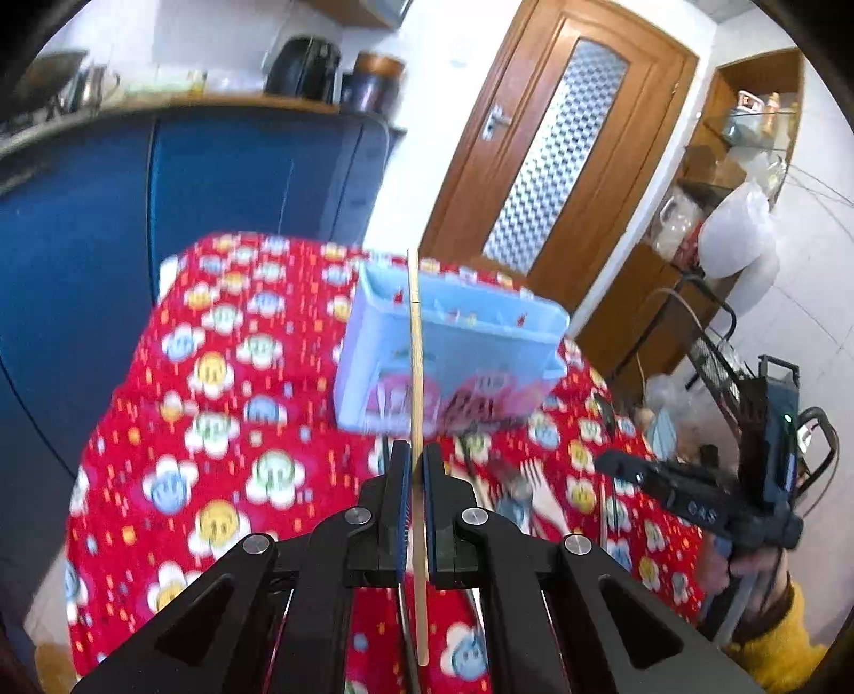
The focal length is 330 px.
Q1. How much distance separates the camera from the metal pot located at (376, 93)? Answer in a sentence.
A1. The estimated depth of the metal pot located at (376, 93) from the camera is 1015 millimeters.

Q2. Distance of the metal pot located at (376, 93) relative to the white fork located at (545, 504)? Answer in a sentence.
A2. The metal pot located at (376, 93) lies at a distance from the white fork located at (545, 504) of about 1491 millimeters.

